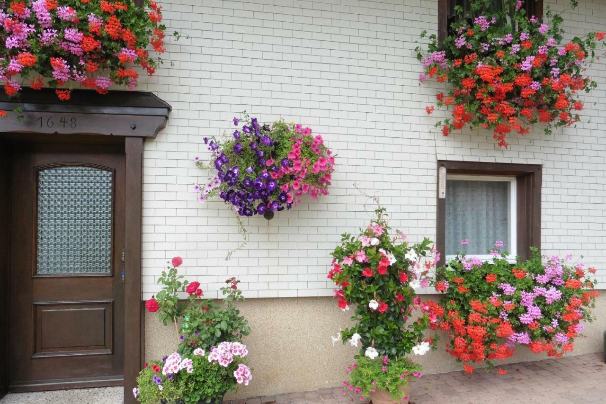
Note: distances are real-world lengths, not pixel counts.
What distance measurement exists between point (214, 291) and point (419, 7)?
3187 mm

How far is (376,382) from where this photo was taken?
265 centimetres

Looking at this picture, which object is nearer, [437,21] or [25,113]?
[25,113]

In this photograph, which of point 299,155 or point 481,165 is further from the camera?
point 481,165

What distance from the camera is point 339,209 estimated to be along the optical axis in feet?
10.9

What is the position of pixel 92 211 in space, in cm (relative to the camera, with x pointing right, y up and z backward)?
(-179, -8, -321)

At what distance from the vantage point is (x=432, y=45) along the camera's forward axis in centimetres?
345

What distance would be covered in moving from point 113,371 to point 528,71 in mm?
4338

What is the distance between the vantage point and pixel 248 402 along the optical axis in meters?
3.07

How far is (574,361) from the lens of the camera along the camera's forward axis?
3.78 m

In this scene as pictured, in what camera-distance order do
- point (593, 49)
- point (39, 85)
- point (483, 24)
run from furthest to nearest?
point (593, 49) → point (483, 24) → point (39, 85)

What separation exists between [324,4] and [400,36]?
768mm

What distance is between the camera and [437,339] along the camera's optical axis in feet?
11.0

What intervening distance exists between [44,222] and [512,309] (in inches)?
157

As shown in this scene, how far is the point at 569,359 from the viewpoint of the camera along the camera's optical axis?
3.81 m

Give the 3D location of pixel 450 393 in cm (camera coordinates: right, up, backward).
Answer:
(124, -161, -317)

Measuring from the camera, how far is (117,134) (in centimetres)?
291

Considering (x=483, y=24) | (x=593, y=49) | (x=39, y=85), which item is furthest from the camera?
(x=593, y=49)

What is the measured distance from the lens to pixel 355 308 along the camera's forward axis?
11.1 ft

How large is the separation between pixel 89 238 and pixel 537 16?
4.76 m

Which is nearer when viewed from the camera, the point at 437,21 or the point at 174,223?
the point at 174,223

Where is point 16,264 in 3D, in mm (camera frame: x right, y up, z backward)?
(-2358, -510, -3098)

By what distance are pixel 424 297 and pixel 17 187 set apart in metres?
3.64
